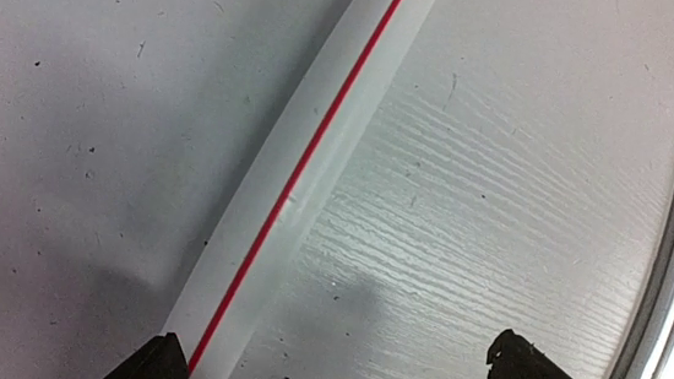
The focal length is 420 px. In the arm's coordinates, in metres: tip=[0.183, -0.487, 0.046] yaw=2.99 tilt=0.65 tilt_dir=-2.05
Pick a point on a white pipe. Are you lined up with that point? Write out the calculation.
White pipe: at (373, 36)
Going straight down, the gripper lands at: (314, 319)
Offset right in the image: about 0.021 m
Offset up in the image: about 0.101 m
Image right, in the arm's axes = (cos(yaw), sin(yaw)) = (cos(2.99), sin(2.99)) = (-0.989, 0.151)
Image up, in the arm's axes = (-sin(yaw), cos(yaw)) = (-0.151, -0.989)
Move = offset right * image right + offset up * image up = 0.021 * (-0.989, 0.151) + 0.101 * (-0.151, -0.989) = (-0.036, -0.097) m
Target = tip + move = (0.183, -0.487) + (-0.036, -0.097) = (0.147, -0.584) m
Distance to move = sqrt((-0.036)^2 + (-0.097)^2) = 0.103 m
Lined up (within 0.02 m)? 0.103 >= 0.02, so no
